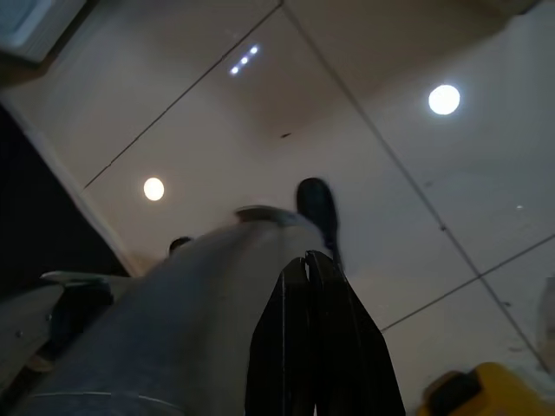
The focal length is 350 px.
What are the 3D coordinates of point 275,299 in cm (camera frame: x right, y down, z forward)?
(-0.1, 2.3, 8.4)

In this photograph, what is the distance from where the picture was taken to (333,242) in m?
0.620

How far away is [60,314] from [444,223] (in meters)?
0.565

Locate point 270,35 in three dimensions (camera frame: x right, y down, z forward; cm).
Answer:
(-1.2, -29.1, 60.3)

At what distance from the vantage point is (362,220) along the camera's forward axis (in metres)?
0.617

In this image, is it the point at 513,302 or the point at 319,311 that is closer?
the point at 319,311

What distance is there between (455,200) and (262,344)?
1.925 ft

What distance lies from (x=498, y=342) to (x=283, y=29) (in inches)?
25.52

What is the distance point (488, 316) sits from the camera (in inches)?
23.40

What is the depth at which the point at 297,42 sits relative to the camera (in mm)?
595

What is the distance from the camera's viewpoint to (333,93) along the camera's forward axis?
59.5 centimetres

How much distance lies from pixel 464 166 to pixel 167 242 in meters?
0.560

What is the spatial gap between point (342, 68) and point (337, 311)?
57.4 cm

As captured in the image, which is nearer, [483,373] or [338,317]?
[338,317]

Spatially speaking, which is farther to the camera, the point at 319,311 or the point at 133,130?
the point at 133,130

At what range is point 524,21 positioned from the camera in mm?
522

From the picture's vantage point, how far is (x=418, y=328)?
625 mm

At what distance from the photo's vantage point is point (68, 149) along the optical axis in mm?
744

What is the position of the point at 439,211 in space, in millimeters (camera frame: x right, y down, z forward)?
(270, 13, 587)

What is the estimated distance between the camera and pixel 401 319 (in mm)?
628

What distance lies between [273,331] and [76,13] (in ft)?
2.670
